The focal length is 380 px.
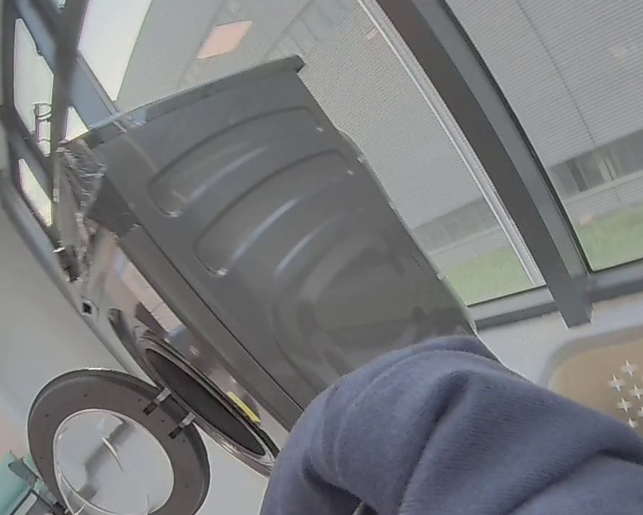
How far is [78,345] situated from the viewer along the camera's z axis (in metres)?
3.786

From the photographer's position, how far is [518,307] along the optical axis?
982 millimetres

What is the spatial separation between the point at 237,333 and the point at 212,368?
0.203ft

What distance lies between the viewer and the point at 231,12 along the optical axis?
106.5 cm

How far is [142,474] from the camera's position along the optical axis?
0.756m

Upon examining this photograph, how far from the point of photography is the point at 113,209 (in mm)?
383

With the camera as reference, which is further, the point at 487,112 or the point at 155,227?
the point at 487,112

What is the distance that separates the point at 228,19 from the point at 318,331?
107.5 centimetres

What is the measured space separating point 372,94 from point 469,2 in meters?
0.338

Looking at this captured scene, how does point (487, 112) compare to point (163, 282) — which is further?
point (487, 112)

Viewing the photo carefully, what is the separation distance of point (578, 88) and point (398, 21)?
41.3 centimetres

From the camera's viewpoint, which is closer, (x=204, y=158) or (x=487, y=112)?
(x=204, y=158)

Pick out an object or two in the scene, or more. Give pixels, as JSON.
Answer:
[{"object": "cloth", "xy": [519, 497]}]

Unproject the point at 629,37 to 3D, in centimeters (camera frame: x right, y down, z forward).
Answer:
(59.2, -47.3, 54.1)

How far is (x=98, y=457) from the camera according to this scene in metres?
0.751

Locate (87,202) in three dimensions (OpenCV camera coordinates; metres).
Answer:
(-0.245, -0.059, 0.372)

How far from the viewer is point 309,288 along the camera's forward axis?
49.0 centimetres

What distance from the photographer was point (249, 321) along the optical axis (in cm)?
43.1
